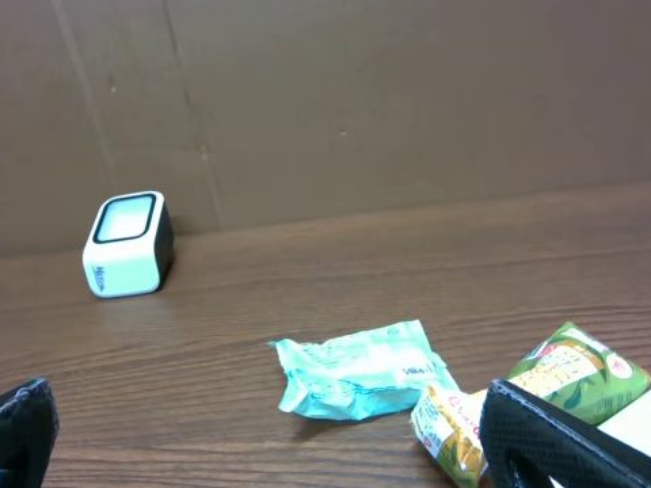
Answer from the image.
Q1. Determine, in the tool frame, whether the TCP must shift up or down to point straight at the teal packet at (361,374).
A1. For pointing at the teal packet at (361,374), the required vertical shift in the end effector's frame is down.

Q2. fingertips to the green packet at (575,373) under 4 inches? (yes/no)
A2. no

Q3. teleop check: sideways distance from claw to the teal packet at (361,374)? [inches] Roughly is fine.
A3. Roughly 3 inches to the right.

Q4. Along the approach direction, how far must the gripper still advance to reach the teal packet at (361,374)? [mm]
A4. Something like 177 millimetres.

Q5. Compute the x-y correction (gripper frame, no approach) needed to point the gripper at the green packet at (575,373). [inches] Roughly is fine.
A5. Move the gripper 7 inches to the right and 4 inches down.

